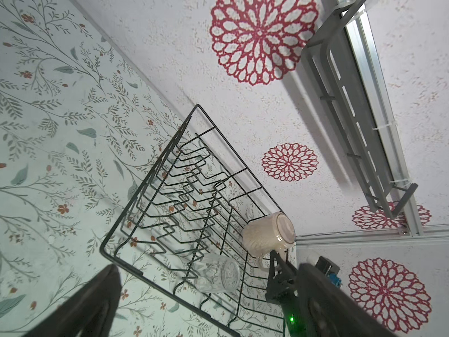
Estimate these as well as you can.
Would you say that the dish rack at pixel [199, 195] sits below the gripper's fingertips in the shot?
No.

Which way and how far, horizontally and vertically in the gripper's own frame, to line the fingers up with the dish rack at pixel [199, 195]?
Aligning the claw with the dish rack at pixel [199, 195] in the gripper's frame takes 2.5 cm left and 20.8 cm down.

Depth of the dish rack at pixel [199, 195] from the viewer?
From the lens, the dish rack at pixel [199, 195] is about 51.4 cm away.

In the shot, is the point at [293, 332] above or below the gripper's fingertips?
In the shot, the point at [293, 332] is below the gripper's fingertips.

